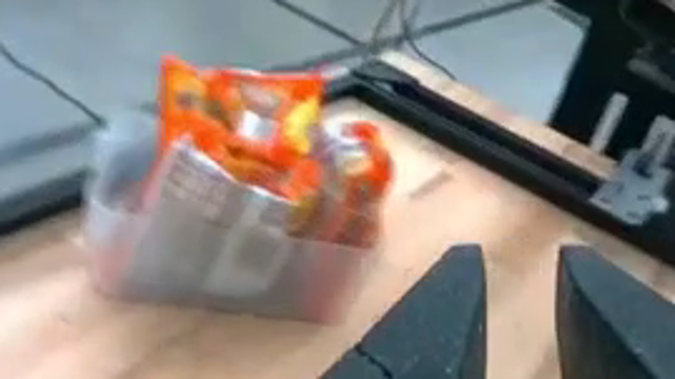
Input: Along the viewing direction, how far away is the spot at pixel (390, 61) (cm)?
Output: 96.4 centimeters
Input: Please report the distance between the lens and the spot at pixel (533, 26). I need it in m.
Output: 4.263 meters
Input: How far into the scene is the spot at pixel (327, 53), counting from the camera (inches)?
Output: 126.9 inches
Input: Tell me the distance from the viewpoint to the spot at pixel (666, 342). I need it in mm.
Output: 73 millimeters
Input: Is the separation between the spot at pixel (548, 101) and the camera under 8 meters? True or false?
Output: True
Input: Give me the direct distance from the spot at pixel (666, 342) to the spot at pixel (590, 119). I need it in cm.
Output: 115.3 centimeters
